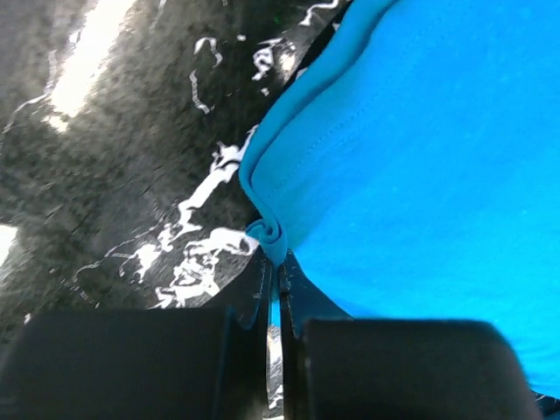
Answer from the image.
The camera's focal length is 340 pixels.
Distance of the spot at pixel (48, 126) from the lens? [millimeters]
109 mm
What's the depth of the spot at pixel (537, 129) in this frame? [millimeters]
137 mm
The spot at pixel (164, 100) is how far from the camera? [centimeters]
11.0 cm
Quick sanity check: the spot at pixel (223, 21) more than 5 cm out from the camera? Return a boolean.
true
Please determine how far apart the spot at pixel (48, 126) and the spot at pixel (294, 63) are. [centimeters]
8.2 cm
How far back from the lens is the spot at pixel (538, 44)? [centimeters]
11.6 cm
